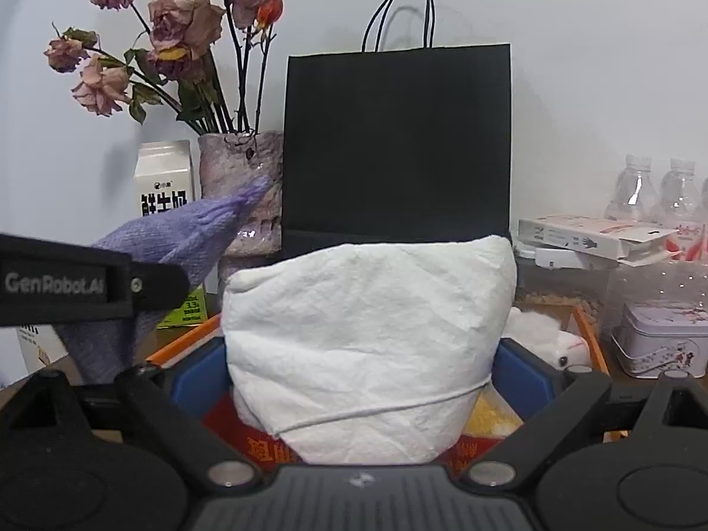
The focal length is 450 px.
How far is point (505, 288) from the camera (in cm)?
13.4
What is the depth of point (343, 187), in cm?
47.1
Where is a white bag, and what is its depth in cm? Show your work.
Location: (360, 353)
Endpoints: (227, 363), (496, 347)
Size in pixels = sqrt((496 - 227)^2 + (363 - 347)^2) = 269 px
True size: about 8.3 cm
Distance = focal length * true size / size in pixels = 450 * 8.3 / 269 = 13.9 cm
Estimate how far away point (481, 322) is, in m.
0.128
